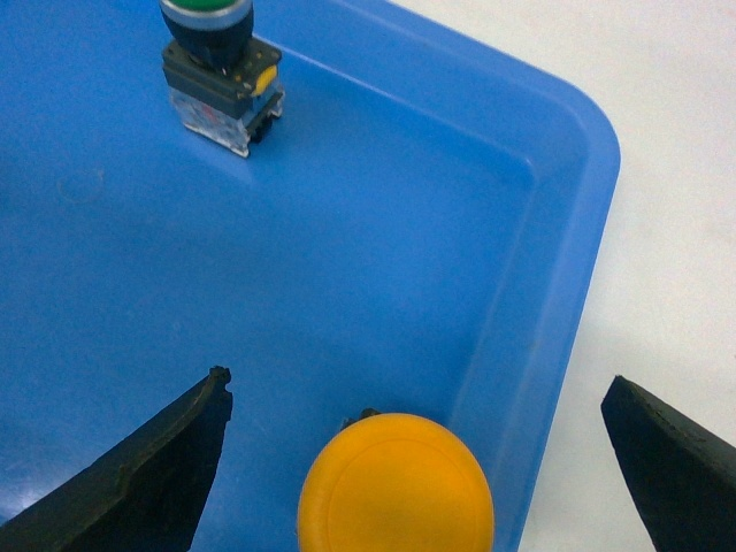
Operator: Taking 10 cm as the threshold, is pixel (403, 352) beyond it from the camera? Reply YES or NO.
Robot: YES
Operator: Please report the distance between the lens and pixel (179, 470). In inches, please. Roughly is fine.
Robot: 3
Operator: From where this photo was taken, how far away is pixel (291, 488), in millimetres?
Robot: 153
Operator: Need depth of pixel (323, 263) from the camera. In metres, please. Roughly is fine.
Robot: 0.18
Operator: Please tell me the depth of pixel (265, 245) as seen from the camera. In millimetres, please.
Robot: 183
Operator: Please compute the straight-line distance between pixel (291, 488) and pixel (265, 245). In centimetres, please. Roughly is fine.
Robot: 9
